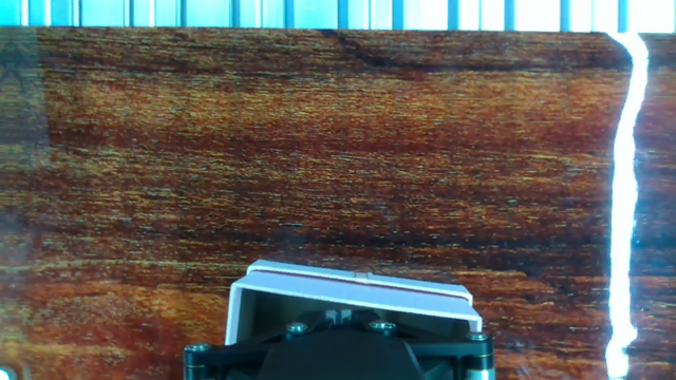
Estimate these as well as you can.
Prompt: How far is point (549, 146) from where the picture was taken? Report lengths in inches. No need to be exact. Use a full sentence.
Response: Measured from the camera, point (549, 146) is 14 in away.

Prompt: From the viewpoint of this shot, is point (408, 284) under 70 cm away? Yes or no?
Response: yes

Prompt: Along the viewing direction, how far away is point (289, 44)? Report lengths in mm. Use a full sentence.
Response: From where the picture was taken, point (289, 44) is about 353 mm away.

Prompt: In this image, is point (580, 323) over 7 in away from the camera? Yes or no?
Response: yes

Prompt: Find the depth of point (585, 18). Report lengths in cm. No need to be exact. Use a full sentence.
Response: The range from the camera to point (585, 18) is 34 cm.

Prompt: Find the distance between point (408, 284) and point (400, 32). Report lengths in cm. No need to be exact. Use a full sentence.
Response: Point (408, 284) and point (400, 32) are 18 cm apart.

